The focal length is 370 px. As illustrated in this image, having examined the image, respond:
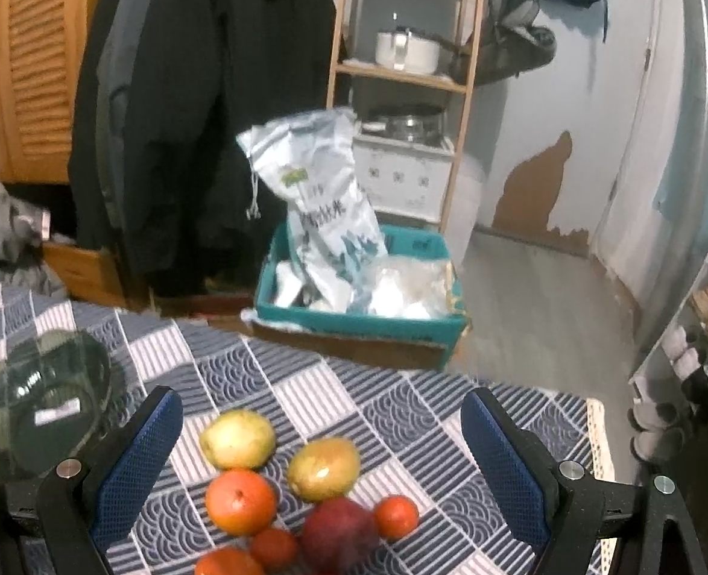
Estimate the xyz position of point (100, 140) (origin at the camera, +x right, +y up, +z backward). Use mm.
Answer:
(-472, 284, -543)

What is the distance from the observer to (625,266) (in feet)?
4.649

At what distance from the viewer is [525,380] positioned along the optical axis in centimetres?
99.6

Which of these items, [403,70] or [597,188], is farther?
[597,188]

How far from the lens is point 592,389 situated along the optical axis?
98.0cm

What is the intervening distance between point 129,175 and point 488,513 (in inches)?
28.75

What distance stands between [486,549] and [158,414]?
37.5cm

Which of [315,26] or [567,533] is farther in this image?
[315,26]

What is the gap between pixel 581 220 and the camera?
1565mm

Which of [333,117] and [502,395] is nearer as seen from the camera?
[502,395]

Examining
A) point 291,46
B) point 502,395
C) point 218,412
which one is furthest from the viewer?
point 291,46

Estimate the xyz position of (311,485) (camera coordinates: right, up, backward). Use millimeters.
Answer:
(-36, -179, -302)

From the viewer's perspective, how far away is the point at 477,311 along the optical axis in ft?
4.016

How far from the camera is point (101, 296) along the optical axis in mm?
892

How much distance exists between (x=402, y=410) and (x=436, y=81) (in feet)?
2.066

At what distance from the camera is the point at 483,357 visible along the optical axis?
1059 millimetres

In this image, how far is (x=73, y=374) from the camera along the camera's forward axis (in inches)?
15.17

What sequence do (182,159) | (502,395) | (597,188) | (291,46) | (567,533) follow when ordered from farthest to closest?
(597,188) > (291,46) > (182,159) > (502,395) > (567,533)

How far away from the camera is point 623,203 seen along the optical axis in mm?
1388

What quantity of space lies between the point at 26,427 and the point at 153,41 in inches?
24.24

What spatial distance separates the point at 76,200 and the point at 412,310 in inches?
28.77

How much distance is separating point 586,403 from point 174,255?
75.6cm

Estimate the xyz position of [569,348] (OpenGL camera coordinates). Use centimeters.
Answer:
(75.0, -20.4, -112.2)
